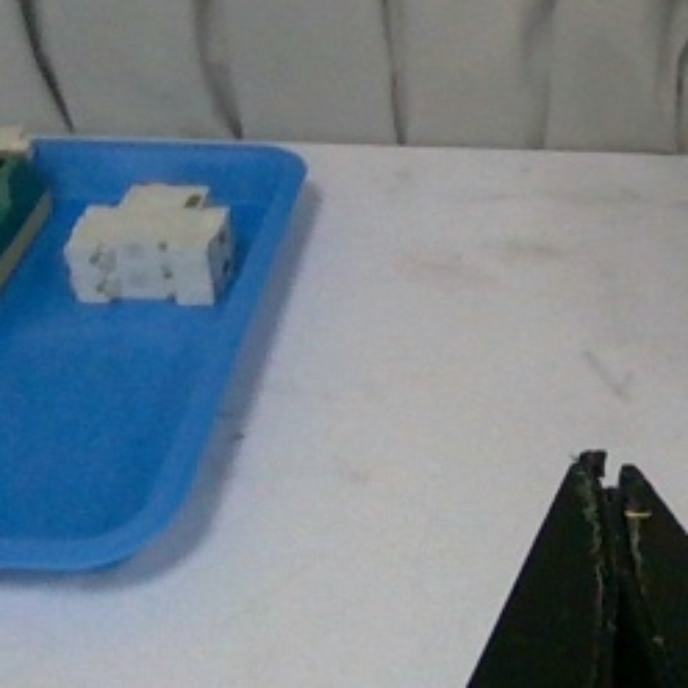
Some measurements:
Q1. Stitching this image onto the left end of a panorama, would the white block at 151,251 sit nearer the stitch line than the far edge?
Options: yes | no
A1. no

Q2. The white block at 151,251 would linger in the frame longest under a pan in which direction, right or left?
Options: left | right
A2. left

